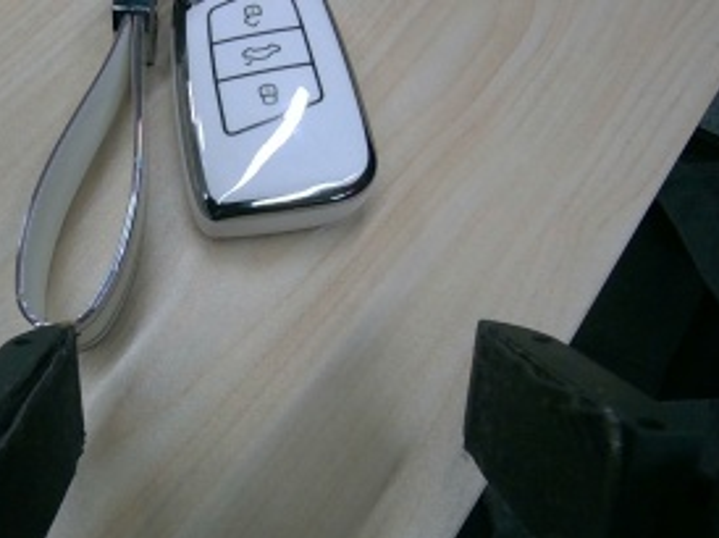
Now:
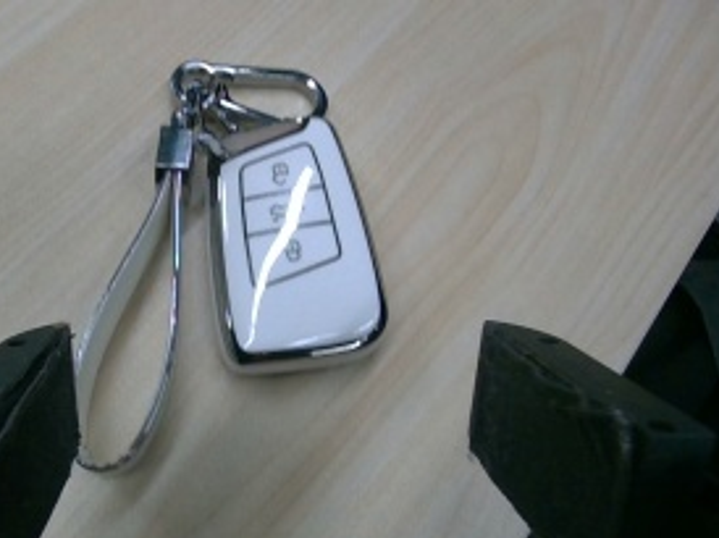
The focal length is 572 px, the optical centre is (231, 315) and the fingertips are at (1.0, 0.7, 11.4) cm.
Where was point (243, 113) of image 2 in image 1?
out of view
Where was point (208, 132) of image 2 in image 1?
out of view
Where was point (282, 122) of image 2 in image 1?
out of view
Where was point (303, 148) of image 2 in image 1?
out of view
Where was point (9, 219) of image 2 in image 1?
out of view
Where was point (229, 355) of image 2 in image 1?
[201, 212]
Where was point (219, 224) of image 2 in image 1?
[185, 72]
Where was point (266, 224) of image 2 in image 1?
[238, 68]
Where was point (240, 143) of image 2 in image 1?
out of view
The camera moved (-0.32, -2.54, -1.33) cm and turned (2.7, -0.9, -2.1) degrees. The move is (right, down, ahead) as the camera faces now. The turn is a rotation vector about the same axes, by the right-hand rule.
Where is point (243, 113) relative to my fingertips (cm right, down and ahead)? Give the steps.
In image 1: out of view, so can't triangulate
Estimated depth ≈ 16.4 cm
Right of the camera = (x − centre x) × depth ÷ focal length = (243 − 231) × 16.4 ÷ 572 = 0.3 cm
Down from the camera = (y − centre y) × depth ÷ focal length = (113 − 315) × 16.4 ÷ 572 = -5.8 cm
Offset = (right, down, depth) − fingertips = (0.3, -5.8, 16.4) − (1.0, 0.7, 11.4) = (-0.7, -6.5, 5.0) cm
Would the fingertips close on that exact spot? no
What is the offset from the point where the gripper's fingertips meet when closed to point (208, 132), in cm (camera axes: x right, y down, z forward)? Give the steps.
In image 1: out of view, so can't triangulate
Estimated depth ≈ 14.9 cm
Right of the camera = (x − centre x) × depth ÷ focal length = (208 − 231) × 14.9 ÷ 572 = -0.6 cm
Down from the camera = (y − centre y) × depth ÷ focal length = (132 − 315) × 14.9 ÷ 572 = -4.8 cm
Offset = (right, down, depth) − fingertips = (-0.6, -4.8, 14.9) − (1.0, 0.7, 11.4) = (-1.6, -5.5, 3.5) cm
Would the fingertips close on that exact spot? no
